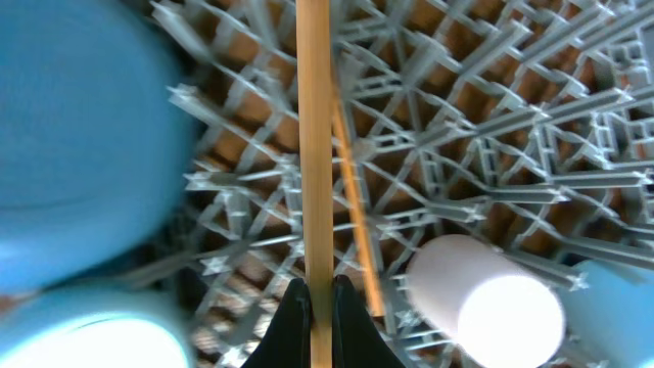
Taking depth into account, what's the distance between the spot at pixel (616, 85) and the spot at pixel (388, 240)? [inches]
Roughly 8.9 inches.
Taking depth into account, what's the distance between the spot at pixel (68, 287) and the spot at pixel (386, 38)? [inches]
Roughly 11.2 inches.
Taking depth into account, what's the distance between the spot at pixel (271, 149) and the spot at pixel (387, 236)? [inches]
Roughly 4.8 inches.
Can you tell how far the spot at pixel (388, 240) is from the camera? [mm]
The spot at pixel (388, 240) sits about 280 millimetres away.
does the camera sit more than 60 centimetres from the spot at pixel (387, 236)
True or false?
false
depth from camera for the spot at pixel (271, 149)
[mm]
About 278 millimetres.
